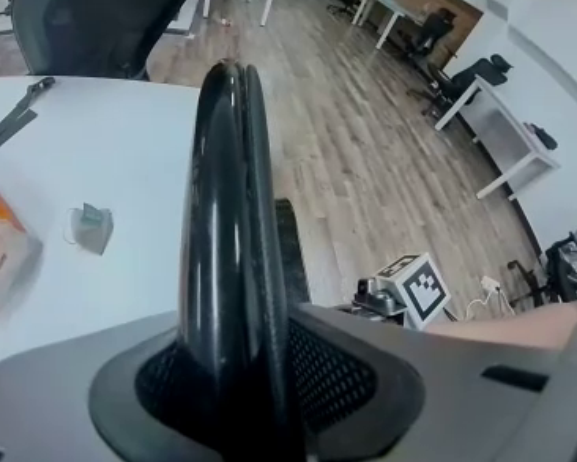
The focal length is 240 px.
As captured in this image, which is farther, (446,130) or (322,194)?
(446,130)

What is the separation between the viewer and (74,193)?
0.197 m

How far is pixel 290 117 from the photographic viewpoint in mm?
1545

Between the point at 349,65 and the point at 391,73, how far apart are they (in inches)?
32.89

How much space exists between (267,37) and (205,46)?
0.838m

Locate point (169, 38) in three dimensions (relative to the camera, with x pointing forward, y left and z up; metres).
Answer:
(1.505, 1.018, 1.685)

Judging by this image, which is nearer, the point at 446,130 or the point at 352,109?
the point at 352,109

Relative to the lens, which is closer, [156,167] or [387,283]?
[156,167]

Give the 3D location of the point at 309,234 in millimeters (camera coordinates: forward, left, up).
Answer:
(1207, -107, -17)

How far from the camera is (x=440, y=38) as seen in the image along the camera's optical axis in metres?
2.619

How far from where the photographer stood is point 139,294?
195 millimetres

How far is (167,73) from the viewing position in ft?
4.333

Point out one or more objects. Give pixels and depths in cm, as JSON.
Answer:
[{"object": "white desk", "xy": [126, 172], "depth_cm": 22.9}]

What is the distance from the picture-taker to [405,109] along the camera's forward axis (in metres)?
2.321

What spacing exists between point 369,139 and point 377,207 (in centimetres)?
65.2

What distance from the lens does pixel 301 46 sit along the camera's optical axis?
2.197 m

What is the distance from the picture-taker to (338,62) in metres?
2.310

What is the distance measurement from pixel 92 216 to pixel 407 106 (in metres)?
3.030
